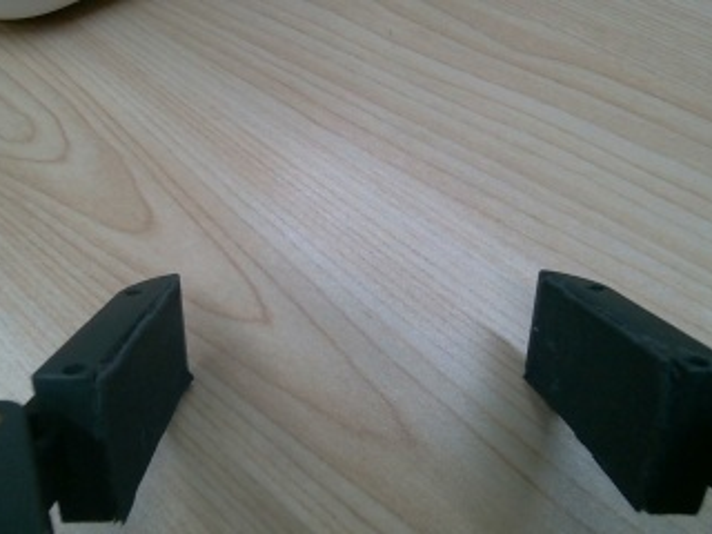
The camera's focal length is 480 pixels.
> Determine whether the point at (27,361) is positioned at a distance of less than 20cm from the camera.
[a] No
[b] Yes
[b]
> Which one is farther, camera-wise: the point at (552,216) or the point at (205,414)?
[a] the point at (205,414)
[b] the point at (552,216)
[b]
> Say how much deeper the point at (317,455) sits than the point at (690,428).
[a] 1.7cm
[b] 1.0cm
[c] 3.1cm
[d] 0.5cm
[c]
> Report the depth value at the point at (588,394).
[a] 7.9cm
[b] 4.2cm
[a]
> What's the z-distance of the point at (308,52) from the camera?
[a] 9.3cm
[b] 15.5cm
[b]
> The point at (317,455) is how far from the point at (205,414)?
2.4cm
> Can you estimate how far the point at (27,361) is from the point at (588,394)?
[a] 21.3cm
[b] 11.0cm
[c] 5.7cm
[d] 41.1cm
[b]
